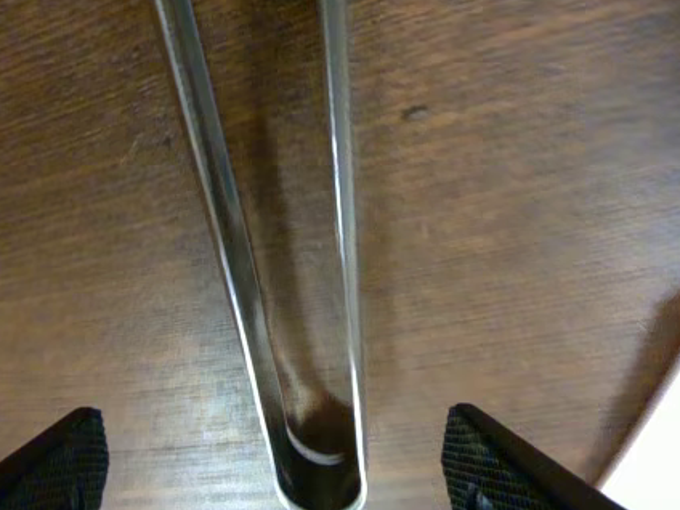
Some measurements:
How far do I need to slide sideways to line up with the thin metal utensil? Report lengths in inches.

Right by 0.5 inches.

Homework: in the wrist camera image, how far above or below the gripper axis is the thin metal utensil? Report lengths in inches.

Down by 1.9 inches.

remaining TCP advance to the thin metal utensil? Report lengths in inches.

Around 1.2 inches.

